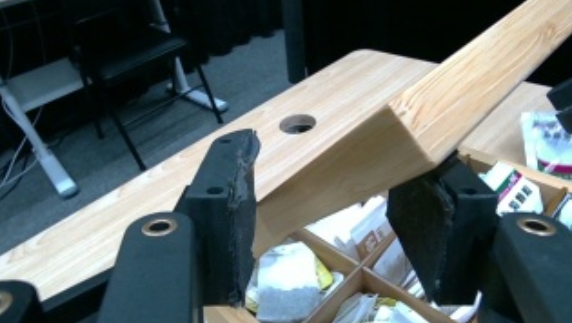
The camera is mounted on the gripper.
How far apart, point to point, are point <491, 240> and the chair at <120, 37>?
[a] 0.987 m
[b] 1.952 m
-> [b] 1.952 m
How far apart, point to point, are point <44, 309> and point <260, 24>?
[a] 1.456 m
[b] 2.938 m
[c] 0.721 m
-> [b] 2.938 m
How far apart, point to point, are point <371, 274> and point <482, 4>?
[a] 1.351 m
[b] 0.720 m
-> [b] 0.720 m
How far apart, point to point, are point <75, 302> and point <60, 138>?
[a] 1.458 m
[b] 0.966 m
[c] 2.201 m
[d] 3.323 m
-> [c] 2.201 m
